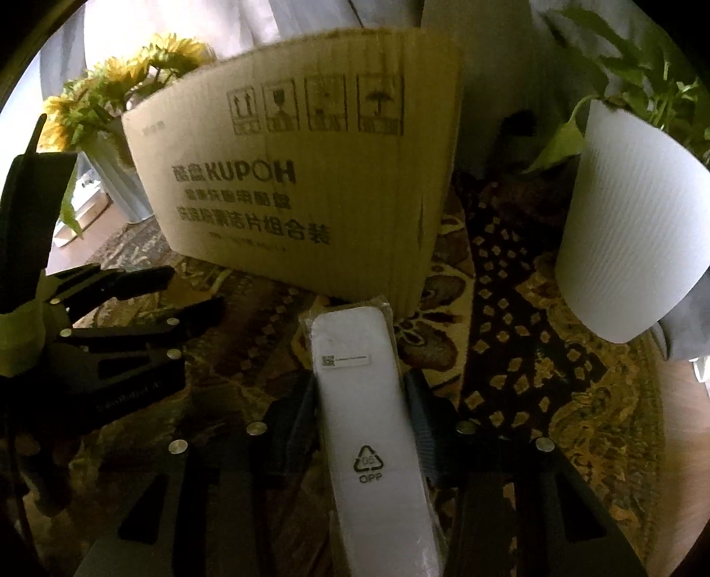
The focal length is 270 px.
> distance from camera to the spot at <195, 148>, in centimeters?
11.5 centimeters
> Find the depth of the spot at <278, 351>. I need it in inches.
6.1 inches
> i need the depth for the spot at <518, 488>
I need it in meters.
0.059 meters
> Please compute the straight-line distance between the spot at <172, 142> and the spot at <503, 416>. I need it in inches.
9.7 inches
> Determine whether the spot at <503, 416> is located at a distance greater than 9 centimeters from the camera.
yep
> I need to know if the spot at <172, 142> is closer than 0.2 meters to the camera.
yep
